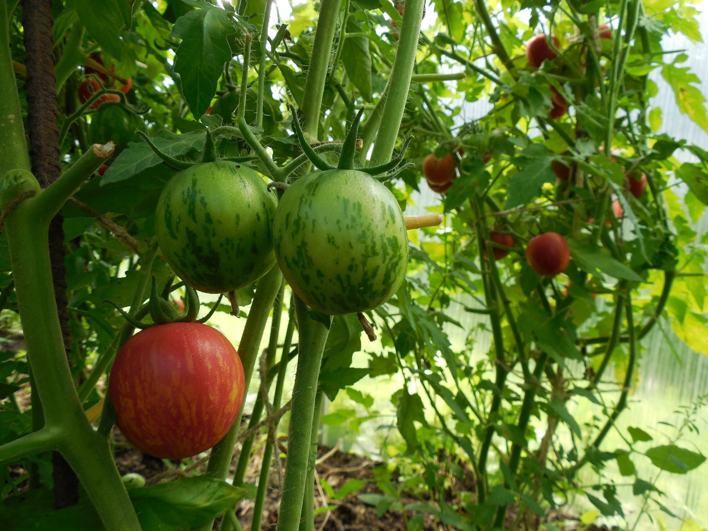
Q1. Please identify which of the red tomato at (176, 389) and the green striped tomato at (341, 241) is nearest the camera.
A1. The green striped tomato, by the look of it.

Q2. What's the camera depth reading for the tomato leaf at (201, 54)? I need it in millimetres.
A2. 267 mm, roughly.

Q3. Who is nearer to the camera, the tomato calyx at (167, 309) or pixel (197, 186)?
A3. Pretty sure it's pixel (197, 186).

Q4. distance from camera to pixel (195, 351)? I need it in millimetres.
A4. The depth is 304 mm.

